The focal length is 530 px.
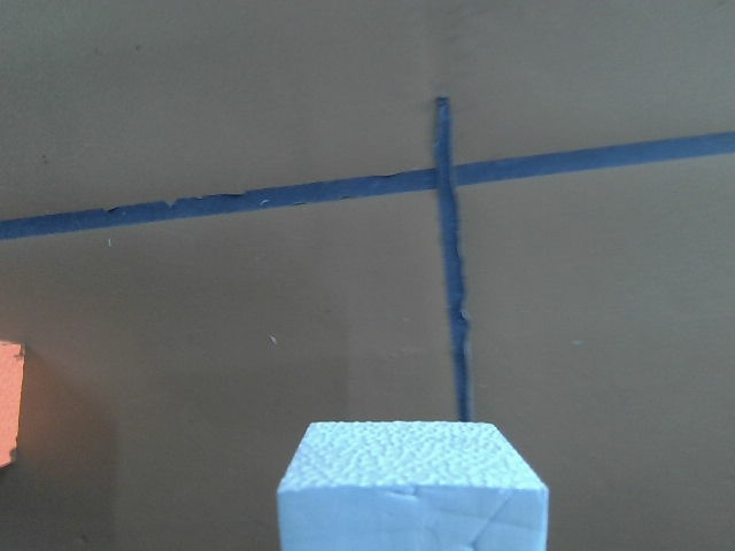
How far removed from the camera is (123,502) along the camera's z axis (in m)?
0.26

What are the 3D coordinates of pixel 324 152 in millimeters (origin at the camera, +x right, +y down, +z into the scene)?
(-21, -61, 257)

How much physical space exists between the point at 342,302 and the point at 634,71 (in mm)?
174

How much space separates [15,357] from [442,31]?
0.844 ft

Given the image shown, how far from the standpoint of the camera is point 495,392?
25.2 centimetres

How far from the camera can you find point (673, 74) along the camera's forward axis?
0.811 feet

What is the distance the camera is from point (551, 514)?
25.0cm

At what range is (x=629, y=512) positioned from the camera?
0.25m

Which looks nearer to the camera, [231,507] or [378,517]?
[378,517]

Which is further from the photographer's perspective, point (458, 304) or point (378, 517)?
point (458, 304)

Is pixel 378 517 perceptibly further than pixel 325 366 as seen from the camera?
No

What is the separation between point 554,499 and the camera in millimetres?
250

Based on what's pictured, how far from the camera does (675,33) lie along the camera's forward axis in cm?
24.7

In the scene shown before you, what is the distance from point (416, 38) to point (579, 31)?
0.08 m

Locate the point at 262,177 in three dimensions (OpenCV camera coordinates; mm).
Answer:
(-51, -49, 258)

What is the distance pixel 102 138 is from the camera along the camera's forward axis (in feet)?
0.86

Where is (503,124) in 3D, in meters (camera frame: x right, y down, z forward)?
(0.064, -0.072, 0.252)

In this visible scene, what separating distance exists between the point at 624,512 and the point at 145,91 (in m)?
0.31

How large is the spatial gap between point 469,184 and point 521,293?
57mm

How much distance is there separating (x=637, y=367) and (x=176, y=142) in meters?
0.24

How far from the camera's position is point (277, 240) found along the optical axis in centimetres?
25.8
